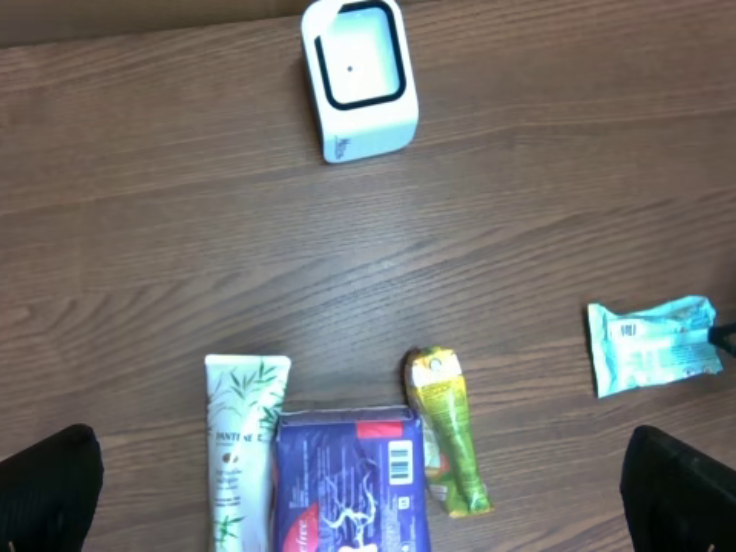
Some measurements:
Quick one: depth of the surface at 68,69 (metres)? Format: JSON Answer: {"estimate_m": 0.472}
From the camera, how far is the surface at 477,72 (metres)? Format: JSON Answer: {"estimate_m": 0.526}
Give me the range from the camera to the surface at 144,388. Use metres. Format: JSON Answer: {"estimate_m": 0.432}
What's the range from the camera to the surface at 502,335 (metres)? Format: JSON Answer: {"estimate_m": 0.482}
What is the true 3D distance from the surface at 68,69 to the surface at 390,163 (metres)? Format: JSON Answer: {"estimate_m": 0.327}
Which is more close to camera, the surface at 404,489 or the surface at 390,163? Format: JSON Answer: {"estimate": "surface at 404,489"}
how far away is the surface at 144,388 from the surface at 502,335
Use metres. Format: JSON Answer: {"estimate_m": 0.332}
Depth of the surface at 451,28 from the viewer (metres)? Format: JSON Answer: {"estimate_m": 0.532}
